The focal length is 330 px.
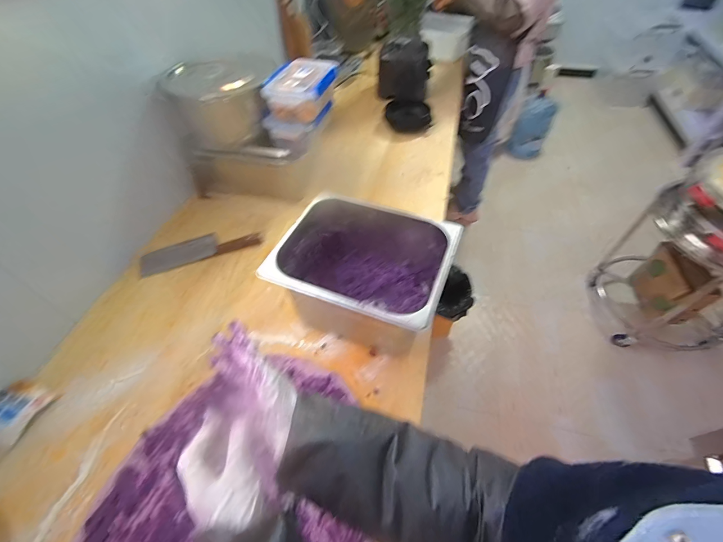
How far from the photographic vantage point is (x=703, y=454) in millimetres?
774

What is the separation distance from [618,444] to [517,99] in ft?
6.920

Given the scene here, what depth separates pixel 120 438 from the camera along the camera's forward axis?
60.1cm

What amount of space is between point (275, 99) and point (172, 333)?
1.939ft

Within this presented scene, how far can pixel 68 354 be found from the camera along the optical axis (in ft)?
2.172

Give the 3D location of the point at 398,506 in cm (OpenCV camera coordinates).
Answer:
(3.4, 21.5, 30.4)

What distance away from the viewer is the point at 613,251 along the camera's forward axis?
5.265ft

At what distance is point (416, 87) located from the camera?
1.430m

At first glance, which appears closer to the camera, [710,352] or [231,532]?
[231,532]

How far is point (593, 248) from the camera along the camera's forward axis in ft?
5.621

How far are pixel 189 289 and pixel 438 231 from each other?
0.586m

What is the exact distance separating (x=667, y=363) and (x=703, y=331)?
27.3 cm

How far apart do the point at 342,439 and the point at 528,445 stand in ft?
4.112

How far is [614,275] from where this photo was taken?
63.80 inches

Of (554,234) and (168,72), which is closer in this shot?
(168,72)

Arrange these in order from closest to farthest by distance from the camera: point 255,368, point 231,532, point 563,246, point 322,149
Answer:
point 231,532 < point 255,368 < point 322,149 < point 563,246

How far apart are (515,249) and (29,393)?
1.937 metres

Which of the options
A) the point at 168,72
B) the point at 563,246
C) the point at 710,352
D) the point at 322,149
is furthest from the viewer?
the point at 563,246

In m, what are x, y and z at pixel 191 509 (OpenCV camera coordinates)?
(-0.160, 0.224, 0.314)

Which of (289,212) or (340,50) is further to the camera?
(340,50)

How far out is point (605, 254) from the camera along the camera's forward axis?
162.7 cm

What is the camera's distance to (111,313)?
0.746 meters

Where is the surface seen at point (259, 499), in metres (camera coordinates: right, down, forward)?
(-0.100, 0.223, 0.325)
